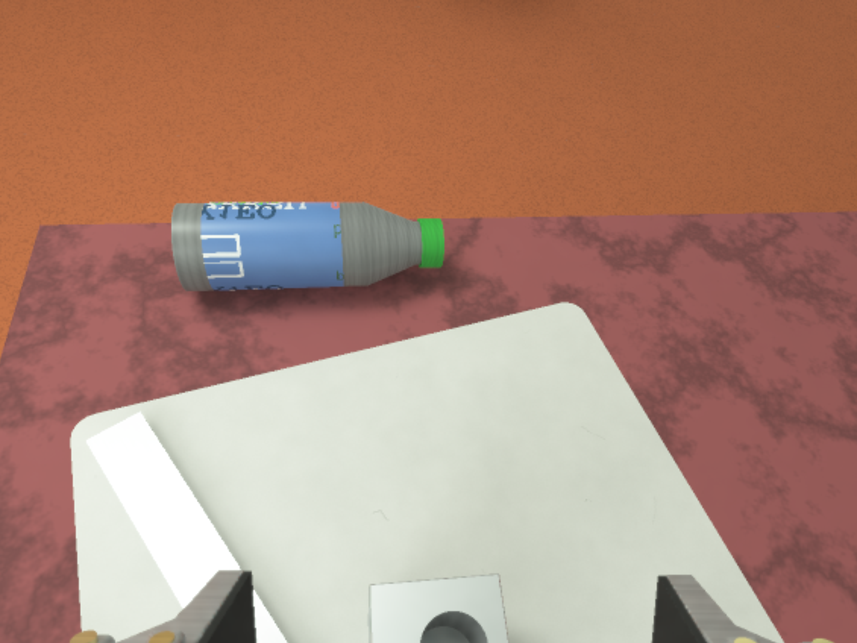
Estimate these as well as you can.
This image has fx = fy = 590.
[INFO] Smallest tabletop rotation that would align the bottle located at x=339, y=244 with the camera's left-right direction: 7°
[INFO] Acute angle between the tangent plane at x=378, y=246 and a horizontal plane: 51°
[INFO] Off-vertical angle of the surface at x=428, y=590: 90°
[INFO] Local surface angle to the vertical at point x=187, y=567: 90°
